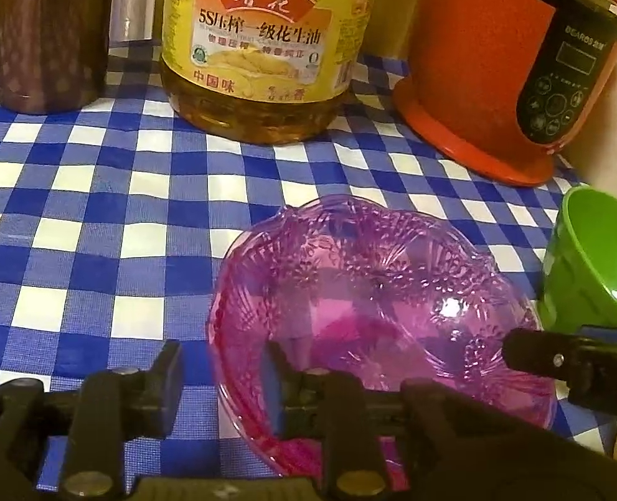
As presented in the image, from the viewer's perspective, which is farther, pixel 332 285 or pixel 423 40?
pixel 423 40

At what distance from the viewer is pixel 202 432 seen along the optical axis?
19.9 centimetres

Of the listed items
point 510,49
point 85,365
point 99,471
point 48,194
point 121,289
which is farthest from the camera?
point 510,49

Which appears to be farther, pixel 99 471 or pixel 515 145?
pixel 515 145

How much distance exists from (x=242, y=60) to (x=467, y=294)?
0.218 metres

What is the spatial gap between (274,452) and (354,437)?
0.084 metres

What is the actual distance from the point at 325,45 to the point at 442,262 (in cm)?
17.8

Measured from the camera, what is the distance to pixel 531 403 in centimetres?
19.5

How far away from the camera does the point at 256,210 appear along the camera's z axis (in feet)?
1.035

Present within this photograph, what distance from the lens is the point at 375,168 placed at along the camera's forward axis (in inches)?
15.44

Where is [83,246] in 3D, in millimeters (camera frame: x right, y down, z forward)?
(-133, -2, 254)

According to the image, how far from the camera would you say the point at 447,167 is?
0.427 m

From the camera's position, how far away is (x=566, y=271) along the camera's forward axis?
0.266 metres

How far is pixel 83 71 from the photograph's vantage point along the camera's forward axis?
34.1cm

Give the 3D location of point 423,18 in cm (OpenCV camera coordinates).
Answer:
(12.0, -22.3, 40.6)

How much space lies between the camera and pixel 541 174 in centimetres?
44.8

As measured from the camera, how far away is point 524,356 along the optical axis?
18.4 cm

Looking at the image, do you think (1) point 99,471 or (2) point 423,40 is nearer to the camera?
(1) point 99,471

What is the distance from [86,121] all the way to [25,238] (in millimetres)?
142

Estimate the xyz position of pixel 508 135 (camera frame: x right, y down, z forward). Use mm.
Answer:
(189, -102, 394)

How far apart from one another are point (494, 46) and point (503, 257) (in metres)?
0.175

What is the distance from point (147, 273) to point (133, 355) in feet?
0.181

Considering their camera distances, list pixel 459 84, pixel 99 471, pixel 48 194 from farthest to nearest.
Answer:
pixel 459 84 > pixel 48 194 > pixel 99 471
